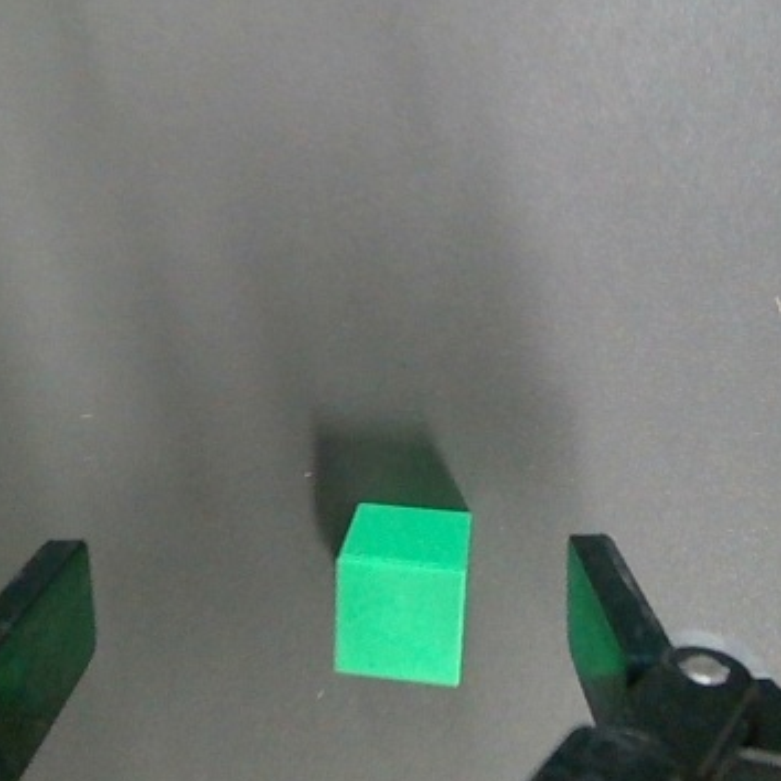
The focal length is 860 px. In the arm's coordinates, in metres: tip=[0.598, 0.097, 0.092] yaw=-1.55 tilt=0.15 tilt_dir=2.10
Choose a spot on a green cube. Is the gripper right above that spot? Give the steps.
Green cube: pixel (402, 572)
Going straight down, the gripper lands at: (393, 431)
Gap right in the image ≈ 0.006 m
Gap up in the image ≈ -0.027 m
Image right, in the arm's axes = (cos(yaw), sin(yaw)) = (cos(-1.55), sin(-1.55)) = (0.021, -1.000)
Image up, in the arm's axes = (-sin(yaw), cos(yaw)) = (1.000, 0.021)
Move = gap right * image right + gap up * image up = 0.006 * (0.021, -1.000) + (-0.027) * (1.000, 0.021) = (-0.027, -0.007) m
New position = tip + move = (0.598, 0.097) + (-0.027, -0.007) = (0.571, 0.090) m
Distance to move = sqrt((-0.027)^2 + (-0.007)^2) = 0.028 m
Lined up (within 0.02 m)? 0.028 >= 0.02, so no
